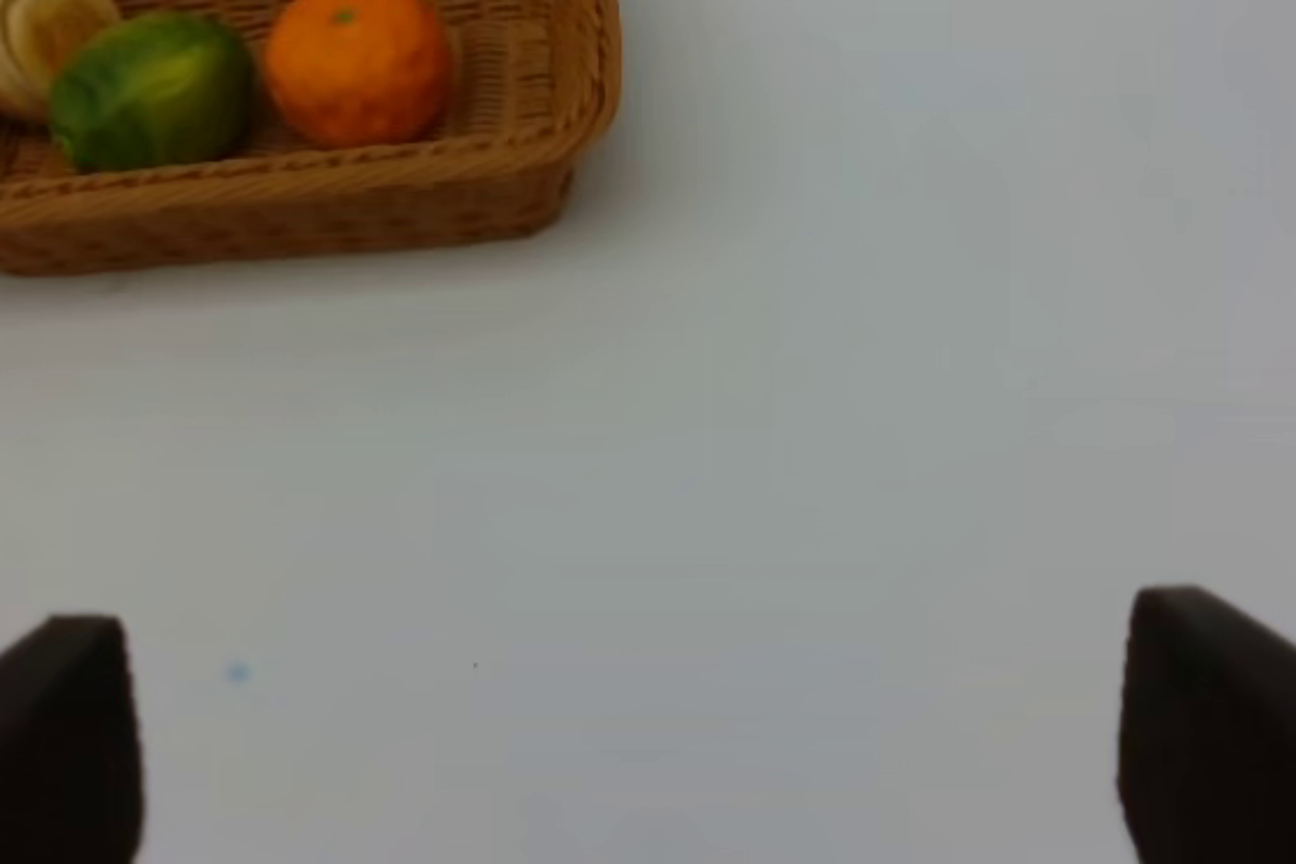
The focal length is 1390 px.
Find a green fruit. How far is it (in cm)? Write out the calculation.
Location: (149, 88)
Edge pixels: (48, 102), (252, 78)
Apparent size = √((252 - 48)² + (102 - 78)²) = 205 px
Real size ≈ 7.6 cm
Depth = focal length · real size / apparent size = 1390 · 7.6 / 205 = 51.5 cm
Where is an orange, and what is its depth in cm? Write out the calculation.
Location: (359, 56)
Edge pixels: (264, 62), (456, 62)
Apparent size = 456 - 264 = 192 px
Real size ≈ 7.5 cm
Depth = focal length · real size / apparent size = 1390 · 7.5 / 192 = 54.3 cm
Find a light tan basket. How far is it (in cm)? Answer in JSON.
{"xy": [216, 197], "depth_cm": 47.7}
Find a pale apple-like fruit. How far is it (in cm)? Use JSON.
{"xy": [28, 28], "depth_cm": 54.7}
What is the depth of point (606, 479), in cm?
45.7
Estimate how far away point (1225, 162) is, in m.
0.526
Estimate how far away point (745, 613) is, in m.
0.418
